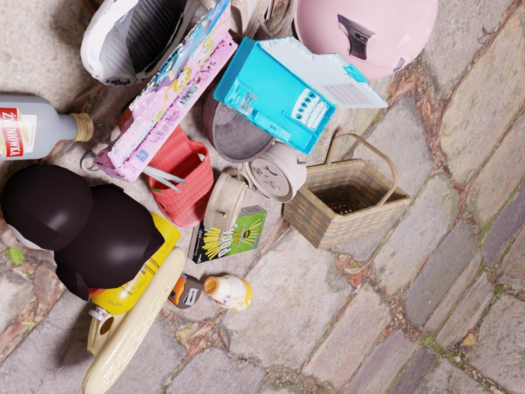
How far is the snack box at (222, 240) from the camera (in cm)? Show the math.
Edge pixels: (191, 244), (263, 224)
True span ≈ 13.5 cm
Span in the image = sqrt((263 - 191)^2 + (244 - 224)^2) = 75 px
Focal length ≈ 510 px
Depth = focal length * true span / span in the image = 510 * 13.5 / 75 = 91.8 cm
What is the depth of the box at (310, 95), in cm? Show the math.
Edge pixels: (213, 92), (387, 107)
True span ≈ 24.6 cm
Span in the image = sqrt((387 - 213)^2 + (107 - 92)^2) = 175 px
Depth = focal length * true span / span in the image = 510 * 24.6 / 175 = 71.7 cm
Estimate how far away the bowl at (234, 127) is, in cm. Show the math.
Edge pixels: (206, 95), (268, 148)
True span ≈ 12.2 cm
Span in the image = sqrt((268 - 206)^2 + (148 - 95)^2) = 82 px
Depth = focal length * true span / span in the image = 510 * 12.2 / 82 = 75.9 cm
